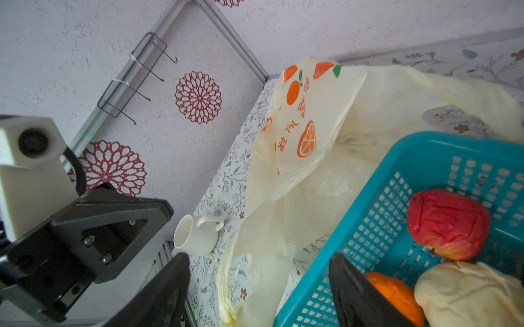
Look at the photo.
- pre-approach fingertip alignment for the orange located at (395, 291): right by 6.1 in; down by 5.1 in
- lateral correction for the teal basket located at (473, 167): right by 8.6 in
- forward distance from the jaw tips along the gripper's axis to the orange located at (395, 291): 2.3 in
- gripper advance needed to reach the teal basket: 3.9 in
